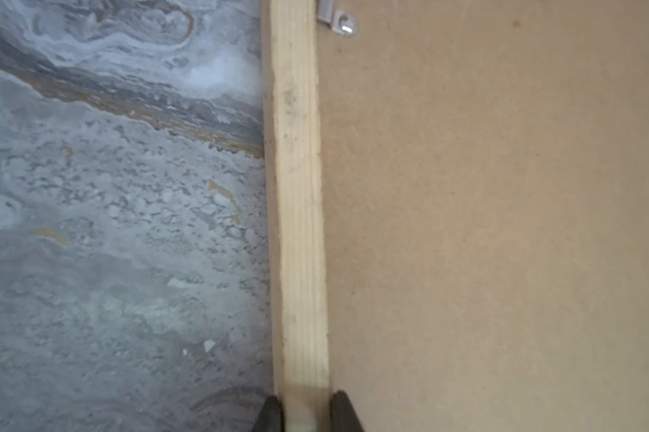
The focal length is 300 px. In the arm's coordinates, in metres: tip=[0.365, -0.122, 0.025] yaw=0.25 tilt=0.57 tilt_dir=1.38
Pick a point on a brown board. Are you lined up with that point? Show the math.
Brown board: at (534, 92)
Spot straight below the gripper: (303, 412)
Offset right in the picture ~ 0.095 m
Offset up in the picture ~ 0.107 m
Picture right, in the arm's axes = (cos(yaw), sin(yaw)) = (cos(0.25), sin(0.25)) = (0.969, 0.247)
Picture up, in the arm's axes = (-sin(yaw), cos(yaw)) = (-0.247, 0.969)
Move = offset right * picture right + offset up * picture up = 0.095 * (0.969, 0.247) + 0.107 * (-0.247, 0.969) = (0.066, 0.127) m
Goal = tip + move = (0.365, -0.122) + (0.066, 0.127) = (0.431, 0.005) m
Length of the move = sqrt(0.066**2 + 0.127**2) = 0.143 m
Lined up (within 0.02 m)? 0.143 >= 0.02, so no
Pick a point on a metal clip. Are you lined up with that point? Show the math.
Metal clip: at (333, 17)
Spot straight below the gripper: (303, 412)
Offset right in the picture ~ 0.011 m
Offset up in the picture ~ 0.121 m
Picture right, in the arm's axes = (cos(yaw), sin(yaw)) = (cos(0.25), sin(0.25)) = (0.969, 0.247)
Picture up, in the arm's axes = (-sin(yaw), cos(yaw)) = (-0.247, 0.969)
Move = offset right * picture right + offset up * picture up = 0.011 * (0.969, 0.247) + 0.121 * (-0.247, 0.969) = (-0.019, 0.120) m
Goal = tip + move = (0.365, -0.122) + (-0.019, 0.120) = (0.346, -0.002) m
Length of the move = sqrt((-0.019)**2 + 0.120**2) = 0.121 m
Lined up (within 0.02 m)? 0.121 >= 0.02, so no
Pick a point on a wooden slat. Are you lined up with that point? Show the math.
Wooden slat: at (292, 120)
Spot straight below the gripper: (303, 412)
Offset right in the picture ~ -0.006 m
Offset up in the picture ~ 0.081 m
Picture right, in the arm's axes = (cos(yaw), sin(yaw)) = (cos(0.25), sin(0.25)) = (0.969, 0.247)
Picture up, in the arm's axes = (-sin(yaw), cos(yaw)) = (-0.247, 0.969)
Move = offset right * picture right + offset up * picture up = -0.006 * (0.969, 0.247) + 0.081 * (-0.247, 0.969) = (-0.026, 0.077) m
Goal = tip + move = (0.365, -0.122) + (-0.026, 0.077) = (0.339, -0.045) m
Length of the move = sqrt((-0.026)**2 + 0.077**2) = 0.081 m
Lined up (within 0.02 m)? 0.081 >= 0.02, so no
